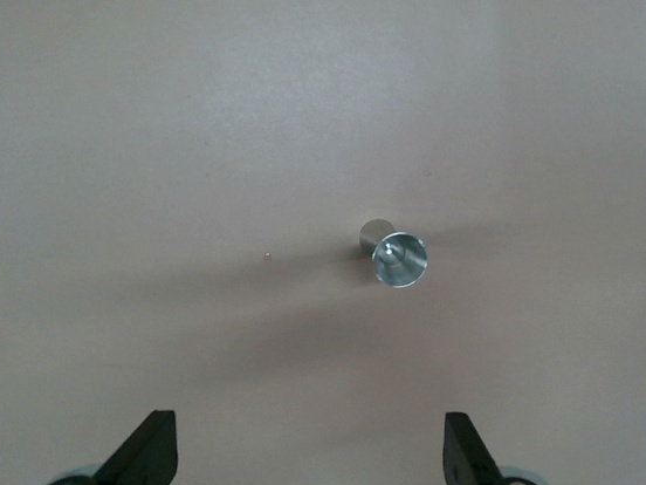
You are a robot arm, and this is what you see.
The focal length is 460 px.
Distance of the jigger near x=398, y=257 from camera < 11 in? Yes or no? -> No.
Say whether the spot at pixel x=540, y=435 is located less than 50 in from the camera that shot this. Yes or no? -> Yes.
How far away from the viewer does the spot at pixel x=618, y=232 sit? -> 20.3 in.
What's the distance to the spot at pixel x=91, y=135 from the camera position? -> 18.1 in.
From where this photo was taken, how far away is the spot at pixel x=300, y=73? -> 18.2 in.
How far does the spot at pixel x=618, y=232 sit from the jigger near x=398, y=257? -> 12.0 in.
